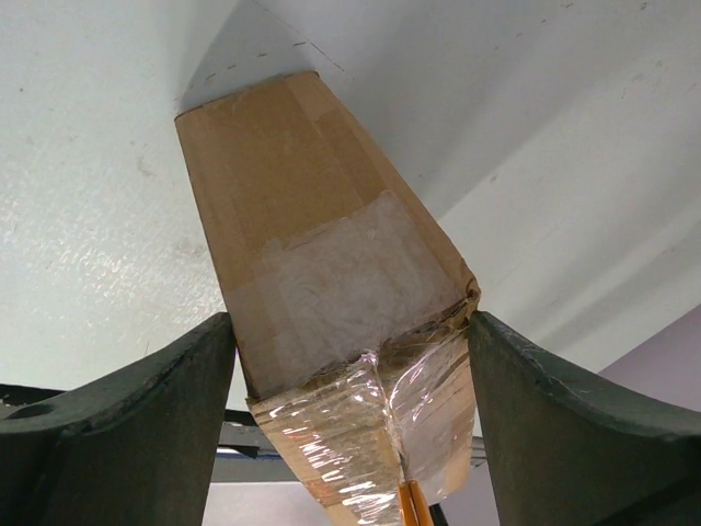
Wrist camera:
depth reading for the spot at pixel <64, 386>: 36 centimetres.
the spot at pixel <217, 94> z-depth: 23 centimetres.
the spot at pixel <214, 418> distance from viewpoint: 13 centimetres.
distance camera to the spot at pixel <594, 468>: 7 centimetres.
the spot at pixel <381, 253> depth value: 14 centimetres.
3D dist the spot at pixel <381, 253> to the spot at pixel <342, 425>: 5 centimetres.
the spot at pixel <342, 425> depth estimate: 14 centimetres.
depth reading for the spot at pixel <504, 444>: 11 centimetres.
